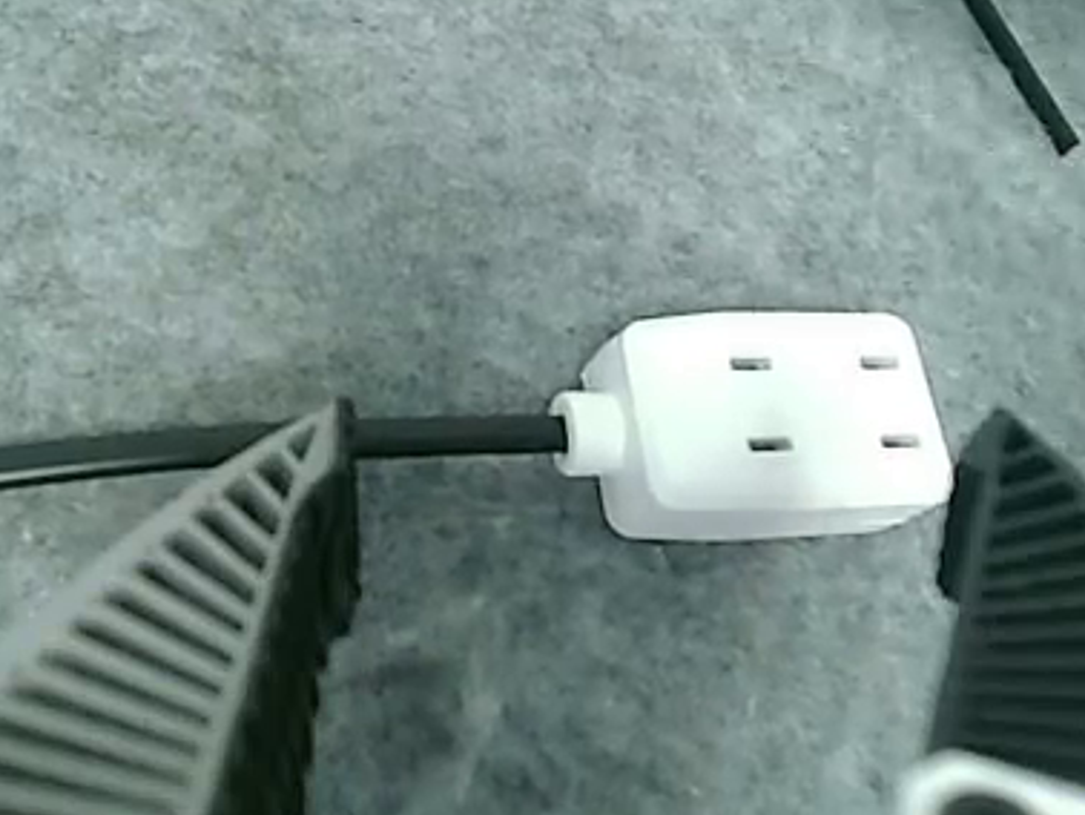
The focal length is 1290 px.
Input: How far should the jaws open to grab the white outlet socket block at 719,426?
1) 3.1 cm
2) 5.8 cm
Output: 1
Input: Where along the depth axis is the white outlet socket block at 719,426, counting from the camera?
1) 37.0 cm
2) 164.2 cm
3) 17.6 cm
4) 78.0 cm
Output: 3
